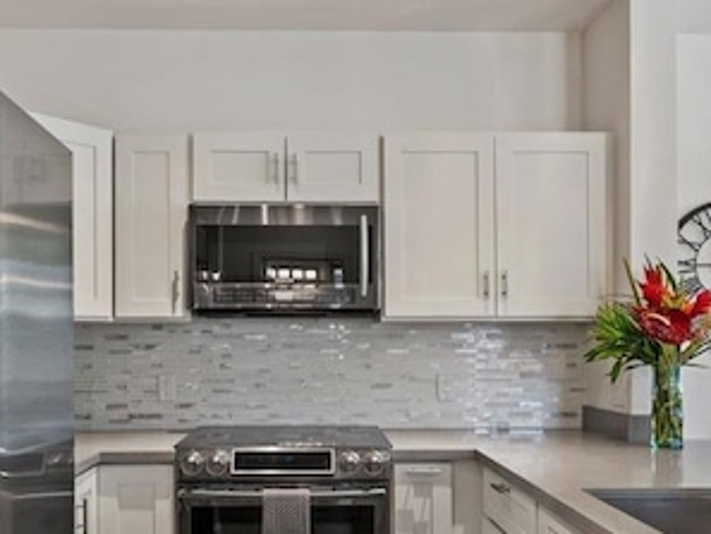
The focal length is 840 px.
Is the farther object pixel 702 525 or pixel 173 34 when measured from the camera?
pixel 173 34

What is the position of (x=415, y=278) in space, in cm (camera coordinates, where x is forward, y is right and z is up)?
(328, 23, -5)

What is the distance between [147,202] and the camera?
3.24m

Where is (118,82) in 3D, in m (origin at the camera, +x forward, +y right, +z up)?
(3.53, -0.99, 0.76)

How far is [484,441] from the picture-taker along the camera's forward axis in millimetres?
3144

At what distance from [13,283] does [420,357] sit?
216 cm

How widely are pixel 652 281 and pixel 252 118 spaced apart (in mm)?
1713

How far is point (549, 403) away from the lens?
11.6ft

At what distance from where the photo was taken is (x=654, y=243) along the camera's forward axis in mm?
3174

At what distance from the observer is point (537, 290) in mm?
3291

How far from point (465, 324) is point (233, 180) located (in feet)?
3.70

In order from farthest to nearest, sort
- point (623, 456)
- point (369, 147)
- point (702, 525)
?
point (369, 147)
point (623, 456)
point (702, 525)

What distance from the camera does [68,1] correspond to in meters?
3.25

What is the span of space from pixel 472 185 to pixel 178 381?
144 cm

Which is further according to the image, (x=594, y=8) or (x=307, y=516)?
(x=594, y=8)

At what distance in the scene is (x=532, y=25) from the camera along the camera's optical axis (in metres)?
3.58

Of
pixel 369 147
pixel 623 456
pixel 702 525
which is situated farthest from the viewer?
pixel 369 147

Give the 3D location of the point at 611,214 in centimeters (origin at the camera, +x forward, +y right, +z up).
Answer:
(331, 98, 19)

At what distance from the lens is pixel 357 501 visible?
284cm

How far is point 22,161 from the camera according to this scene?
1.71 m

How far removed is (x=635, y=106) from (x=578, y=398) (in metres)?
1.20

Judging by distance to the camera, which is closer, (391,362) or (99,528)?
(99,528)

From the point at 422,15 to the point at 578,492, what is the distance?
210cm
